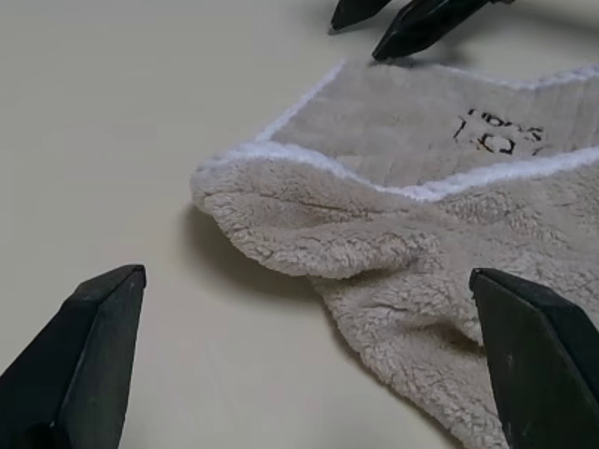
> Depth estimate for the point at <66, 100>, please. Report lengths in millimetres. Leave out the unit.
337
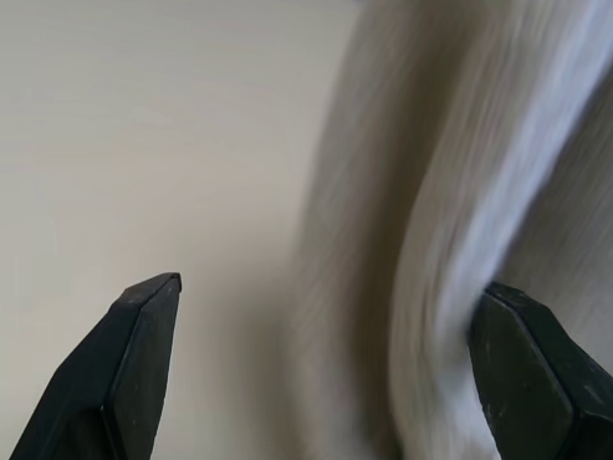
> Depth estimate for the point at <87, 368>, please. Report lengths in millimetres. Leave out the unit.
80
